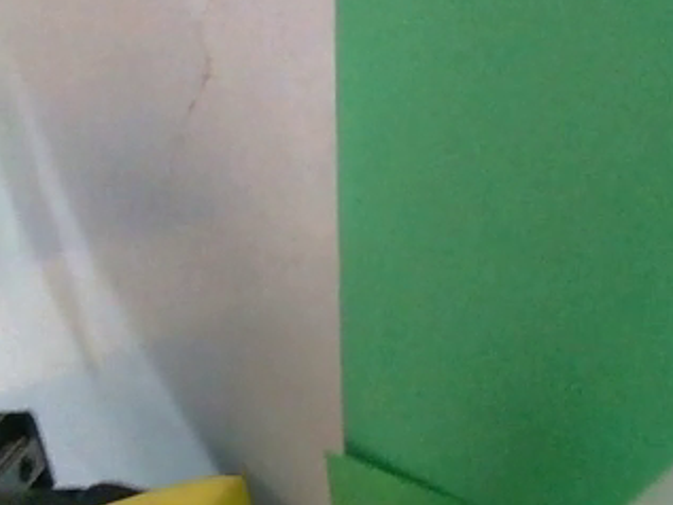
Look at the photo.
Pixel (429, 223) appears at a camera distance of 0.13 m.
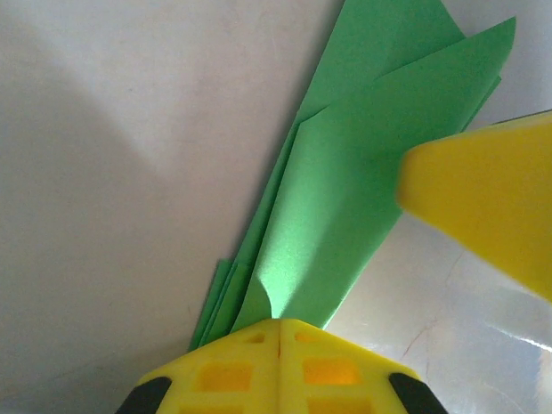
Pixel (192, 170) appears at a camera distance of 0.08 m.
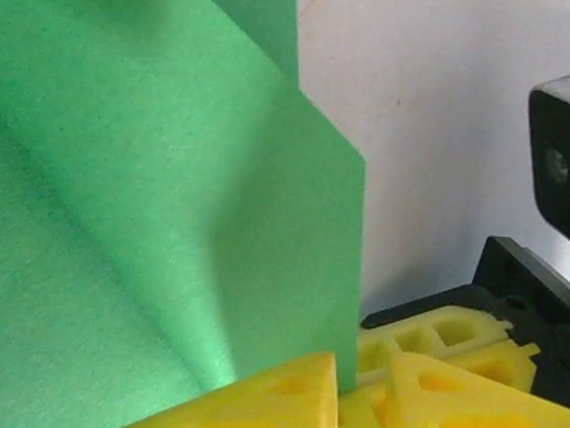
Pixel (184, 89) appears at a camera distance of 0.09 m.
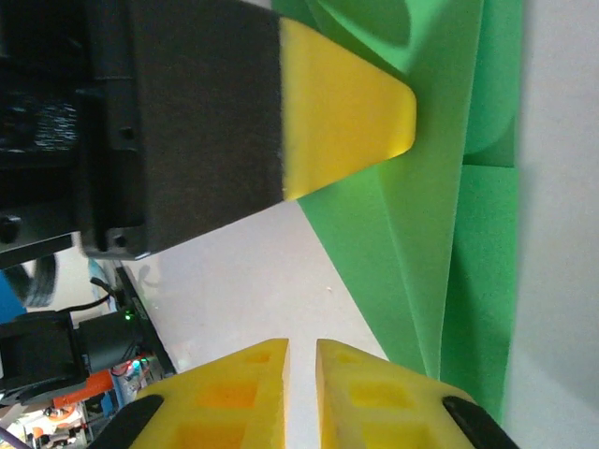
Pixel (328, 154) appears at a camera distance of 0.08 m.
